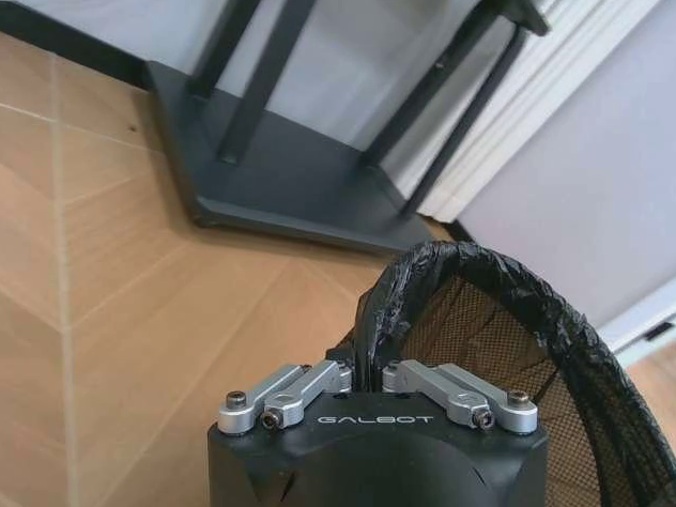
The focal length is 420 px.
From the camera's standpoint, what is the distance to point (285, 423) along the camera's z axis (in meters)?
0.15

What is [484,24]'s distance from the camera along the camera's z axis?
3.208 feet

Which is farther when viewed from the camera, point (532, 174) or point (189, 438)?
point (532, 174)

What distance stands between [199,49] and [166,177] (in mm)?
328

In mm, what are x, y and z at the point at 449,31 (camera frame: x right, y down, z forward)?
(291, -578, 1096)

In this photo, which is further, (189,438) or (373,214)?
(373,214)

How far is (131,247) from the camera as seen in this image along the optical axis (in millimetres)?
570

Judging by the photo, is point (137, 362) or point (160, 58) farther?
point (160, 58)

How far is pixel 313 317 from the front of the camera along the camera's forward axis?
70.5 cm

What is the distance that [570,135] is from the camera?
49.97 inches

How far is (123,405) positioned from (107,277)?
0.17 m

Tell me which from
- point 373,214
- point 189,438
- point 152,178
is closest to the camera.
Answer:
point 189,438

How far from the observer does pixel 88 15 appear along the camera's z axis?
766 millimetres

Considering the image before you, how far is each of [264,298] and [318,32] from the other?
0.65 metres

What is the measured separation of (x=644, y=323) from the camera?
42.55 inches

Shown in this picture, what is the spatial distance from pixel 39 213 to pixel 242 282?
27.7 centimetres

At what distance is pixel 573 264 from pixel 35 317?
1.28 metres

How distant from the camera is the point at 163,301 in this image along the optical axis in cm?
54.0

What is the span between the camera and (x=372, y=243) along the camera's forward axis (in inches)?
33.79

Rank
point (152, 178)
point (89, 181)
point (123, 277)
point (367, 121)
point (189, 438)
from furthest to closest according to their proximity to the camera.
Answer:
point (367, 121) > point (152, 178) > point (89, 181) > point (123, 277) > point (189, 438)

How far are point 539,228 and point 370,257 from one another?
2.108 feet

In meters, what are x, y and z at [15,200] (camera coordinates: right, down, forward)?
(-0.392, -0.064, 0.512)

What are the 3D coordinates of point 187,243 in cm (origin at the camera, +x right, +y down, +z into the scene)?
(-22.9, -1.5, 64.5)
